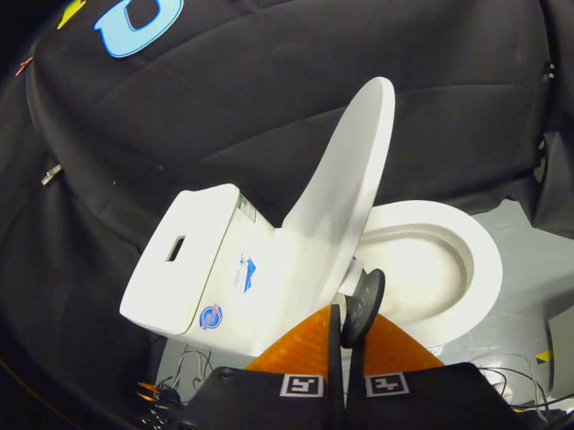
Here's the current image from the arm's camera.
How far off is the tank located at (191, 265) from the toilet bowl located at (461, 265)? Answer in a sentence.
The toilet bowl located at (461, 265) and the tank located at (191, 265) are 52.0 cm apart.

How much extra depth does the toilet bowl located at (461, 265) have over pixel (435, 343)? Answer in a sentence.
The difference in camera distance, the toilet bowl located at (461, 265) minus pixel (435, 343), is 11.8 cm.

Let me know the depth of the tank located at (191, 265). Answer in a sentence.
Looking through the camera, the tank located at (191, 265) is about 40.2 cm away.

Checking: how far is pixel (494, 228) from my camera right now? Tell me briefly.
Pixel (494, 228) lies at roughly 76.6 cm from the camera.

Estimate the distance from the camera to pixel (467, 147). Answer in a sentence.
In this image, the depth of pixel (467, 147) is roughly 63.8 cm.

How far apart, point to point, are pixel (435, 343) and pixel (293, 184)? Tell me briefly.
The distance from pixel (435, 343) to pixel (293, 184) is 63.1 cm.

